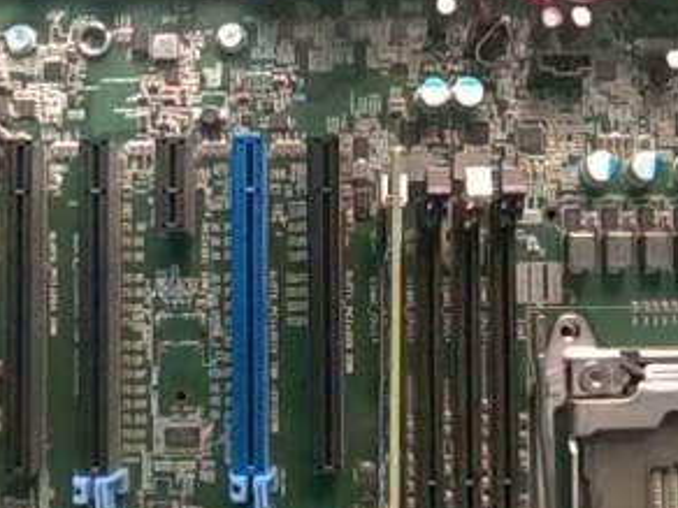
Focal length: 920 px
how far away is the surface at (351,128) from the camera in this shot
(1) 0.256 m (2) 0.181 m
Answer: 1
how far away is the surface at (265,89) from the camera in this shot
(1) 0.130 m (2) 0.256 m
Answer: 2
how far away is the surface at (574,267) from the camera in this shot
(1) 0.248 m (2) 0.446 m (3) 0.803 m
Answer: 1
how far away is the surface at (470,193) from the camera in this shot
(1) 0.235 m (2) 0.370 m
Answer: 1
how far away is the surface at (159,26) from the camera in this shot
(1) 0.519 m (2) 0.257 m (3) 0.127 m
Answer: 2
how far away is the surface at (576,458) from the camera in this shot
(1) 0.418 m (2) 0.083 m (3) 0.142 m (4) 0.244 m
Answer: 4
